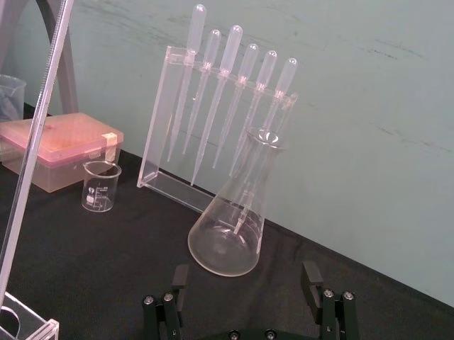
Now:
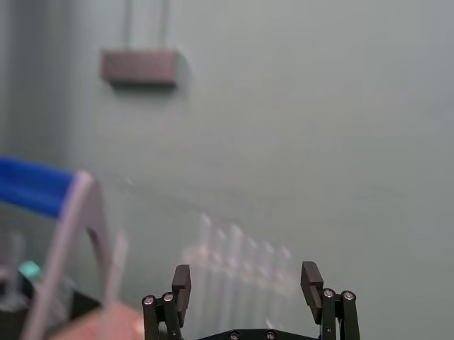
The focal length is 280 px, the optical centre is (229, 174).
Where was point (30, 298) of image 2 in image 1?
out of view
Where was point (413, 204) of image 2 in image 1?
[423, 68]
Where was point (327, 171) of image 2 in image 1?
[341, 16]
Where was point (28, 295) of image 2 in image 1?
out of view
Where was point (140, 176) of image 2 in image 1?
out of view
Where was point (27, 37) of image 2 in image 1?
out of view
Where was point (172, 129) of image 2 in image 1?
out of view
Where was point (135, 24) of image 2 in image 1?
out of view
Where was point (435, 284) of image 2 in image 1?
[410, 154]
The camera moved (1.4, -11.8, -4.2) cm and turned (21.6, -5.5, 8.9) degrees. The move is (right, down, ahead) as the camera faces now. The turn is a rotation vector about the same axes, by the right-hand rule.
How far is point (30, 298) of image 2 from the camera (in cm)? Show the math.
In image 1: out of view, so can't triangulate
Depth by eye ≈ 53.6 cm
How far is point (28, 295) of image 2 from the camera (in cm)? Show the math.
In image 1: out of view, so can't triangulate
Depth by eye ≈ 54.5 cm
